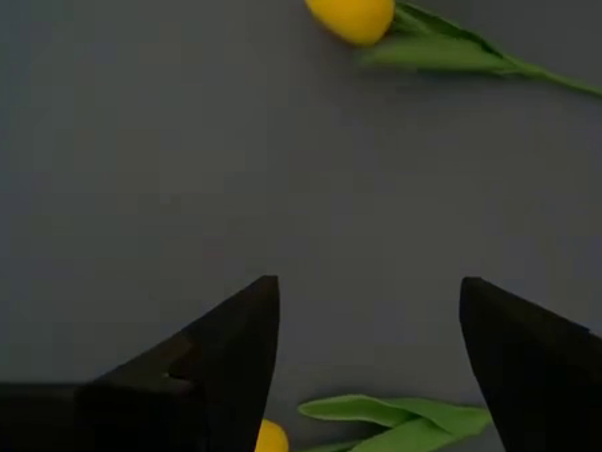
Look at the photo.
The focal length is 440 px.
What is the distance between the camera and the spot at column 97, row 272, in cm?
I'd estimate 22.8 centimetres.
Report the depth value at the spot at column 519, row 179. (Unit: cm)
24.4 centimetres or so.
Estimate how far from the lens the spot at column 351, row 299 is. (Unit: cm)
Roughly 23.2 centimetres from the viewpoint.
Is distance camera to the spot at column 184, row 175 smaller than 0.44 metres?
Yes
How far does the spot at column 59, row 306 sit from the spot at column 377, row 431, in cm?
Close to 17.3 centimetres.
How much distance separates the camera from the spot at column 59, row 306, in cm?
Somewhere near 22.5 centimetres.
